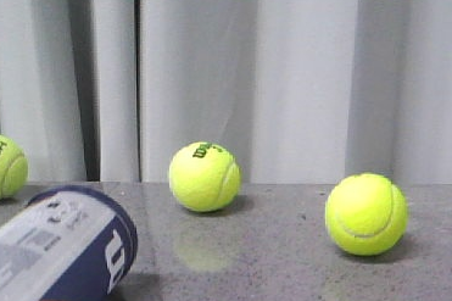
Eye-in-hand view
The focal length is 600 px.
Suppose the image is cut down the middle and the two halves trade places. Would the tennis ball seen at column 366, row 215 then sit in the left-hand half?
yes
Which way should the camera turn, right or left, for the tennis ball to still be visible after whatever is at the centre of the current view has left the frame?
right
